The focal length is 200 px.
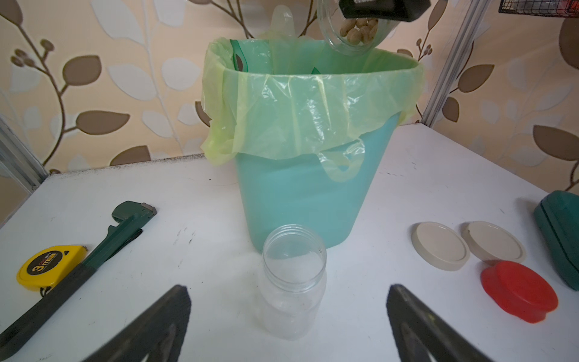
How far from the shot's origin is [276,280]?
6.98 inches

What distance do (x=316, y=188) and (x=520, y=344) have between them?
31.6 cm

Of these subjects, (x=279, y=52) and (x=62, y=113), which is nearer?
(x=279, y=52)

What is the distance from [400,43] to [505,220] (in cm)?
49.7

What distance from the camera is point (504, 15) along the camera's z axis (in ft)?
1.791

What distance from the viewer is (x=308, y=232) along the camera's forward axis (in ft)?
0.682

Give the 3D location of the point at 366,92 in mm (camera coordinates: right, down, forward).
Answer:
(61, -65, 159)

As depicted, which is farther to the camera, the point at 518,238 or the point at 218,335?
the point at 518,238

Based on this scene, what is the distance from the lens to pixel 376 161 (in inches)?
9.40

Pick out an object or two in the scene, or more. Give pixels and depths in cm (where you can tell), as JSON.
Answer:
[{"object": "bin", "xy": [301, 200], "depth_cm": 23.7}, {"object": "tall jar", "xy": [292, 313]}, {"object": "red lid", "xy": [519, 290], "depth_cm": 26.9}]

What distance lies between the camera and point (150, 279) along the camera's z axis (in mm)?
293

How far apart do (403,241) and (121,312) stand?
0.438 metres

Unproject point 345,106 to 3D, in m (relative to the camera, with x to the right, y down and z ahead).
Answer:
(0.043, -0.053, 0.153)

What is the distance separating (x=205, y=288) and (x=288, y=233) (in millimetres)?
170

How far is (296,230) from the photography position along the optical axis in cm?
21.0

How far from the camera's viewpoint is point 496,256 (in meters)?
0.323

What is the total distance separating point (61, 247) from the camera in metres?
0.300

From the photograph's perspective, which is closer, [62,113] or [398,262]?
[398,262]
